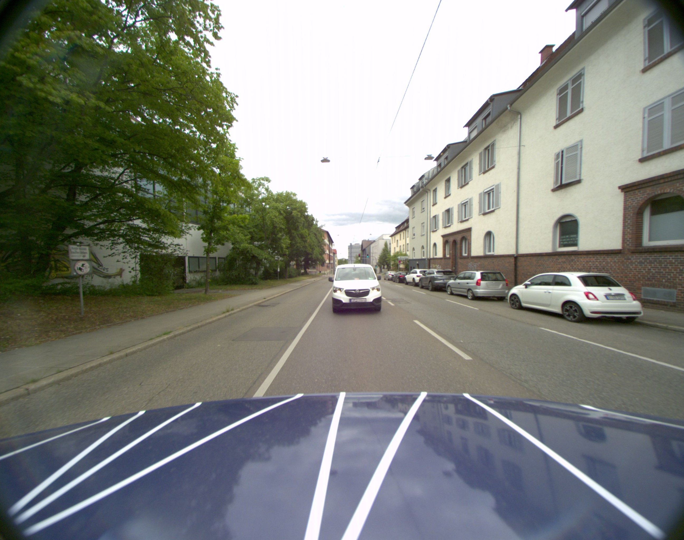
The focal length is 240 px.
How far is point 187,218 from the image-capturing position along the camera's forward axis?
40.1ft

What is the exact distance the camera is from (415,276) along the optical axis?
22155 millimetres

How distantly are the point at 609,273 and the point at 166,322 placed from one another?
16.4 meters

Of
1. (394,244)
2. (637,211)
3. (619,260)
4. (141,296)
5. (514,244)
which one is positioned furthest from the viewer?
(394,244)

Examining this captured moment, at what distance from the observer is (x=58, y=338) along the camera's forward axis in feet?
18.1

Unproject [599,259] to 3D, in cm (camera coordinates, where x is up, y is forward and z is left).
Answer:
(53, 990, -1055)

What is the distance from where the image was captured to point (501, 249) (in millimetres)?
16143

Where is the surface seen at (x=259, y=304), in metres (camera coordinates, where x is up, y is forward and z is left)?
(-1.55, 11.81, 4.10)

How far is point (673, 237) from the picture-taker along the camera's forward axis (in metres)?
7.90

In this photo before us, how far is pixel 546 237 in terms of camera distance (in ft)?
41.1

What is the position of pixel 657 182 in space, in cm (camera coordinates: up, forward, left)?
(296, 789, -1033)

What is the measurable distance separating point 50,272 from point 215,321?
720 cm

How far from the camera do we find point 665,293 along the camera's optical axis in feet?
25.8

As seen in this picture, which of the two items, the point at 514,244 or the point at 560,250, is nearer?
the point at 560,250

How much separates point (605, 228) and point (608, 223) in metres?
0.21

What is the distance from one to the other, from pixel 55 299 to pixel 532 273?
21253mm

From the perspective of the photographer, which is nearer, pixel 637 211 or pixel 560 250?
pixel 637 211

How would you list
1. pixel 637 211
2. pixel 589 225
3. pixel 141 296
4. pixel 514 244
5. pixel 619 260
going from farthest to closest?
pixel 514 244 > pixel 141 296 > pixel 589 225 > pixel 619 260 > pixel 637 211

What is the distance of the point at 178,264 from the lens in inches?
739

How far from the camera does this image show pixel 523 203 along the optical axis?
1403 centimetres

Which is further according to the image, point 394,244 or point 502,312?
point 394,244

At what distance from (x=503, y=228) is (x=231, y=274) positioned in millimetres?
19991

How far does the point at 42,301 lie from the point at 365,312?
10.7 metres
